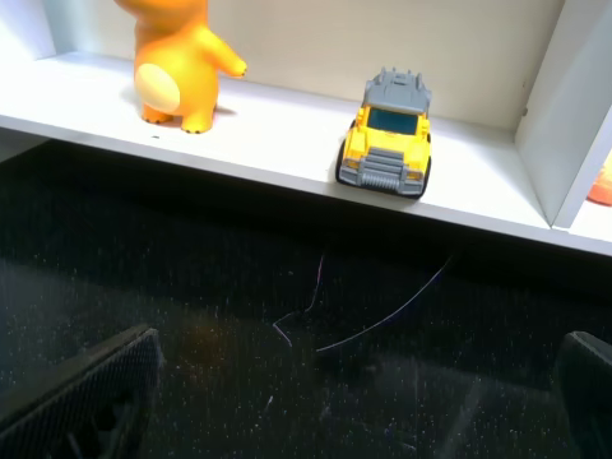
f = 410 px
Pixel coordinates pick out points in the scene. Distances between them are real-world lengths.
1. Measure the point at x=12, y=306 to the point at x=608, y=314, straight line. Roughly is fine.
48 cm
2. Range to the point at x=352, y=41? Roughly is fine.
43 cm
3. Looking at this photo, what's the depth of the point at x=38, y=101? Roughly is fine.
38 cm
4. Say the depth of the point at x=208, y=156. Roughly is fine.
32 cm
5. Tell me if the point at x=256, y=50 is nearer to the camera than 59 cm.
yes
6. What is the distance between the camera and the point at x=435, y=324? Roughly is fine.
32 cm
